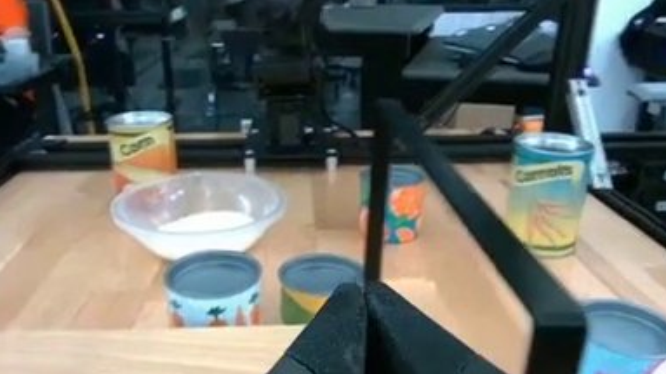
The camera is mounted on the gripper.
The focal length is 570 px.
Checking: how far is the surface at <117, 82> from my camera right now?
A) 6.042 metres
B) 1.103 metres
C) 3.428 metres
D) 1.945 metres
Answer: C) 3.428 metres
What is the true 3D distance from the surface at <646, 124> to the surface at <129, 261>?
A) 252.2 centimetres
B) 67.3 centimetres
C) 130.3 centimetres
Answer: C) 130.3 centimetres
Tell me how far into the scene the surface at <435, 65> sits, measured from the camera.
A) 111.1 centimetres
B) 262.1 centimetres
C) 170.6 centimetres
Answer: A) 111.1 centimetres
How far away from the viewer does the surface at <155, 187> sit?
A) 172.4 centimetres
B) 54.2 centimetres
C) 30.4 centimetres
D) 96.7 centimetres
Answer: B) 54.2 centimetres
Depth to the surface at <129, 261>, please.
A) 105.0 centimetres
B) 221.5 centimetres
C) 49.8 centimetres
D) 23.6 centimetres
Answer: C) 49.8 centimetres
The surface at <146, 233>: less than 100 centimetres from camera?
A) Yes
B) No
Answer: A) Yes
